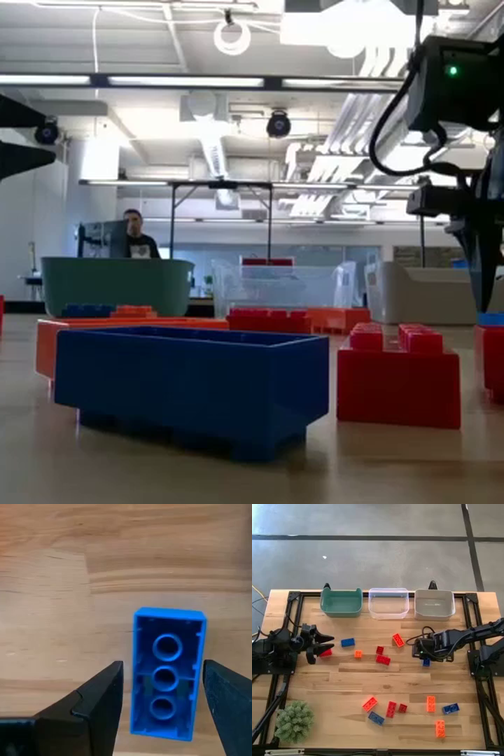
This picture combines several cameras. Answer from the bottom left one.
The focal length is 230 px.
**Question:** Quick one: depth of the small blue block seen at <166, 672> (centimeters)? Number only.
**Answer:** 10.8

